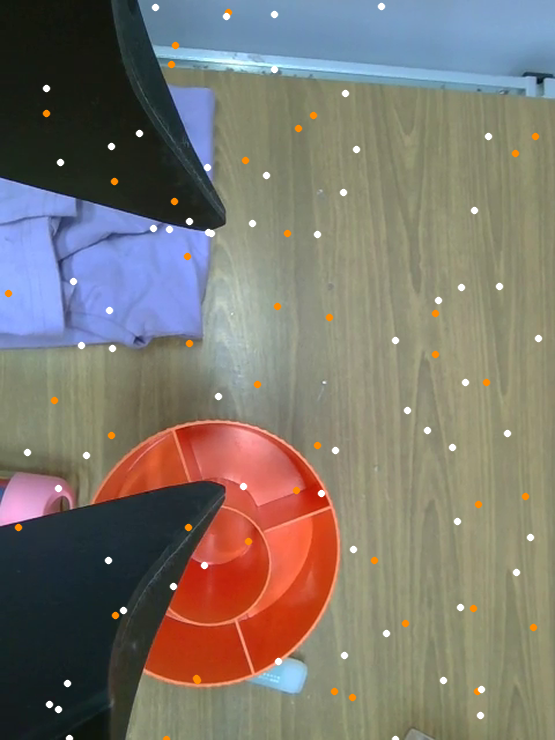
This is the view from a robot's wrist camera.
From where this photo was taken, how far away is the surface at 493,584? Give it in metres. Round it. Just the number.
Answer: 0.38
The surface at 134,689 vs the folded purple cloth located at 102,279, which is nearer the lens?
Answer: surface at 134,689
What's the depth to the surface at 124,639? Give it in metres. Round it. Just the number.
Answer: 0.07
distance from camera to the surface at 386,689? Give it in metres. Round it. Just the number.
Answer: 0.37
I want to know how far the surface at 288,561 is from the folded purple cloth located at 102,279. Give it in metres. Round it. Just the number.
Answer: 0.24
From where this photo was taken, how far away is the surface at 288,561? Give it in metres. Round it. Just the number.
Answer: 0.32
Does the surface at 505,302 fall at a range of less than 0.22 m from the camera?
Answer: no
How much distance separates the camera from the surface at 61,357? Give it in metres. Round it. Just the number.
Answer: 0.34
